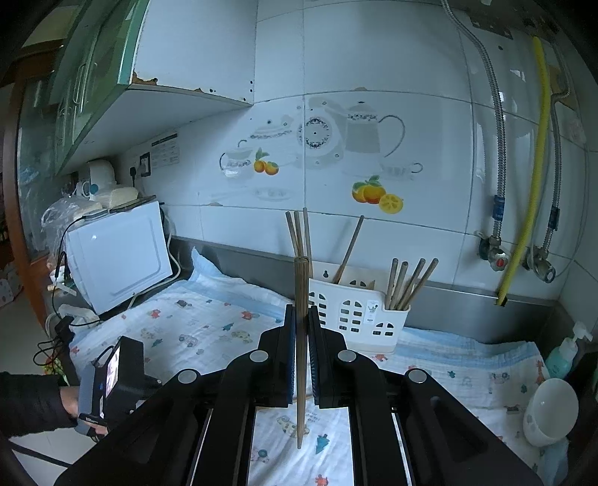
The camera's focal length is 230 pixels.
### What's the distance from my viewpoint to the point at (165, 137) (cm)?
approx. 57.8 centimetres

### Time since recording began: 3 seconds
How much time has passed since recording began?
3 seconds

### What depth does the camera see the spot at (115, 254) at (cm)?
approx. 46.9 centimetres

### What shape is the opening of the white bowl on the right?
The bowl's opening is round.

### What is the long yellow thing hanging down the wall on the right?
It looks like a yellow hose or tube.

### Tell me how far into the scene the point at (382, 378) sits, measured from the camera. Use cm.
approx. 6.8 centimetres

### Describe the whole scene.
A black gripper reaches over a counter covered with a patterned cloth, in what looks like a kitchen. Wooden sticks stand in a white holder by a tiled wall decorated with fruit and teaware. A cabinet hangs at the upper left, and someone's hand is by a black device at the lower left.

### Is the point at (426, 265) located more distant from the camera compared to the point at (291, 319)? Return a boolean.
true

